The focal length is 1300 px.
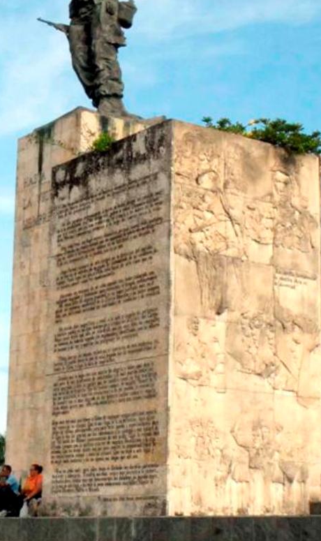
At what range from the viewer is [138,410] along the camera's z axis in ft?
48.4

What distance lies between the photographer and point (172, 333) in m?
14.4

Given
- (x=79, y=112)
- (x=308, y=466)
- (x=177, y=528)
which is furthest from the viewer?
(x=79, y=112)

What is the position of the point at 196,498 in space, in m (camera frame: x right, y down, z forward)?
(0.40, 2.51, 14.39)

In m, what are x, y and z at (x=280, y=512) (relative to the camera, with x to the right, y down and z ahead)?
(1.37, 2.78, 14.99)

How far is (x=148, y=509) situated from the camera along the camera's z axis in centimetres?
1432

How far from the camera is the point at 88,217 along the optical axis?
1626 centimetres

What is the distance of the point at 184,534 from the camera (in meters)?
12.7

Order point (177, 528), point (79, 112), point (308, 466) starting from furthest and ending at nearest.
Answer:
point (79, 112) → point (308, 466) → point (177, 528)

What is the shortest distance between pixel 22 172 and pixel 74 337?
17.8 ft

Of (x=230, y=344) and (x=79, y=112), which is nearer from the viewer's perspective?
(x=230, y=344)

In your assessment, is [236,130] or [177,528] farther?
[236,130]

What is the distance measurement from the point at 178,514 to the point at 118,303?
264 cm

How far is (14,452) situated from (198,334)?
6.24 m

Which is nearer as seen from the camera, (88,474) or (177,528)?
(177,528)

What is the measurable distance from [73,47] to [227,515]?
931 cm

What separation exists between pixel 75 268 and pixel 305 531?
5.96m

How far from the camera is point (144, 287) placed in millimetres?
14922

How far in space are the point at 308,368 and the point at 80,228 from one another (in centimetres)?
335

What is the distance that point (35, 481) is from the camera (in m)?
17.1

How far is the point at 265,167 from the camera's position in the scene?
15.8 m

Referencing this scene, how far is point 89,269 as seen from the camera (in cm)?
1606

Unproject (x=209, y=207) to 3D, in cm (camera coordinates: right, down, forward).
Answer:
(57, -73, 1514)
